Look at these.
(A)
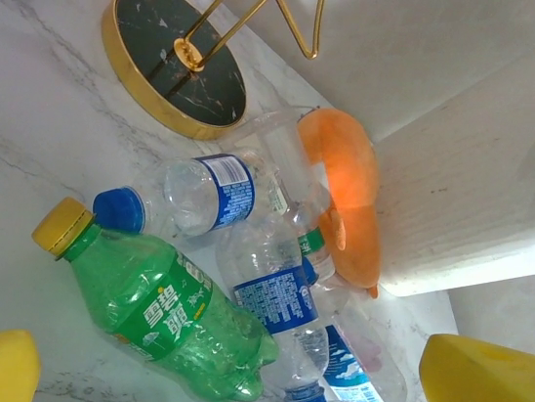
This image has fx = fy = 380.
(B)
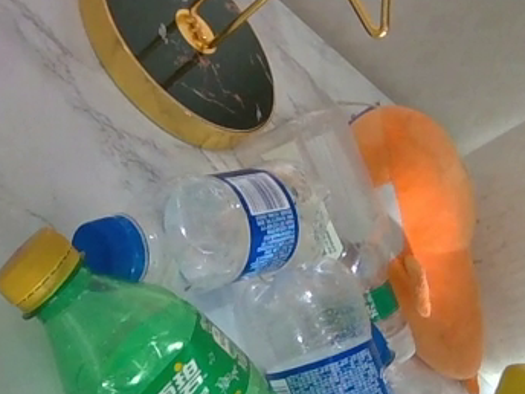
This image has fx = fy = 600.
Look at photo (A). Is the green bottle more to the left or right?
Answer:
left
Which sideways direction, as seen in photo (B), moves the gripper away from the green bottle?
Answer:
right
